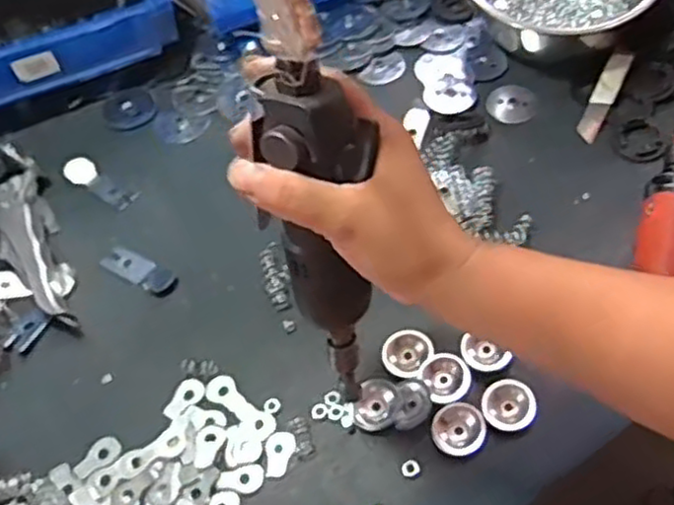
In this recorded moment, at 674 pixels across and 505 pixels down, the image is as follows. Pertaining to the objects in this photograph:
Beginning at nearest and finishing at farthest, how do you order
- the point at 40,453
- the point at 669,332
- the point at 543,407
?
1. the point at 669,332
2. the point at 543,407
3. the point at 40,453

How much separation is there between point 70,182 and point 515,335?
16.73 inches

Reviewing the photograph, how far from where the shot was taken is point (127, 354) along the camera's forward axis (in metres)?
0.518

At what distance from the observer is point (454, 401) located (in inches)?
17.61

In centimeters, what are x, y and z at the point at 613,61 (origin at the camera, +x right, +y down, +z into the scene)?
(24.4, -17.1, 57.7)

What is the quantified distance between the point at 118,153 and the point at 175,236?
0.102 m

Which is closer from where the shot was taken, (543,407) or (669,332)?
(669,332)

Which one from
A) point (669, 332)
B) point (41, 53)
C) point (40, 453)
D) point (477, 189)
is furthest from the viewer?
point (41, 53)

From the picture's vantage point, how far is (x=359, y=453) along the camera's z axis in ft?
1.475

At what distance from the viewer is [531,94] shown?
1.981 feet

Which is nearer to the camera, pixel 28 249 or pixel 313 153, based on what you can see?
pixel 313 153

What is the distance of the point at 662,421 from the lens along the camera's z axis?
0.304 m

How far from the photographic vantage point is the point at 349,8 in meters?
0.678

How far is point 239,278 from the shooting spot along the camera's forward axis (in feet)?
1.778

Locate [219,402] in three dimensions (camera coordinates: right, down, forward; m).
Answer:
(-0.073, 0.100, 0.485)

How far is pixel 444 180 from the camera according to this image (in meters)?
0.558

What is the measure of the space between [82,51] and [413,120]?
272mm

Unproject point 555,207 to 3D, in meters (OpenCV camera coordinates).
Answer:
(0.175, -0.036, 0.532)

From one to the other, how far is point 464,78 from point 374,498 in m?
0.372

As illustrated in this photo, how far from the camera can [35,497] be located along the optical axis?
1.535 feet

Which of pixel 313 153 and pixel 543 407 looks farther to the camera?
pixel 543 407

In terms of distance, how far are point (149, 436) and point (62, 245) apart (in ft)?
0.598
